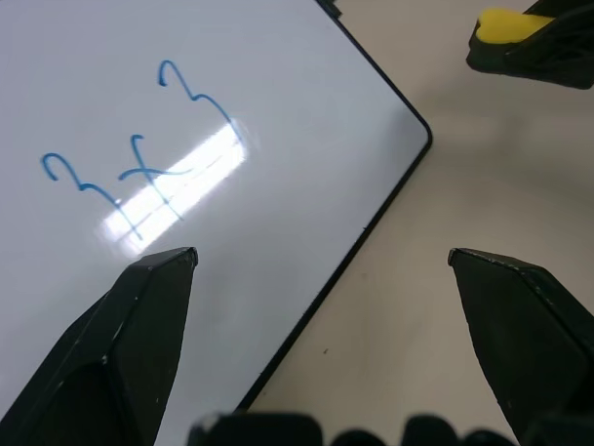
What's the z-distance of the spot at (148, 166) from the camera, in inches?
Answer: 6.7 in
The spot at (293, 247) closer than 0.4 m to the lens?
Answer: yep
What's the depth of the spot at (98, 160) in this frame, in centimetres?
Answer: 16.1 cm
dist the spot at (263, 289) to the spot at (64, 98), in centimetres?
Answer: 11.9 cm
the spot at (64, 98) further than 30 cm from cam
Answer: nope
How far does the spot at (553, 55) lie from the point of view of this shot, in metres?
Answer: 0.190 m
